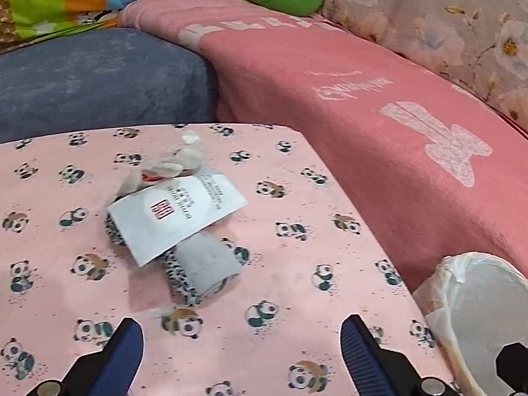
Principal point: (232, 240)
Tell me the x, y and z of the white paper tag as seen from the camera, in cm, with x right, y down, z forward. [-6.1, -1.8, 27.8]
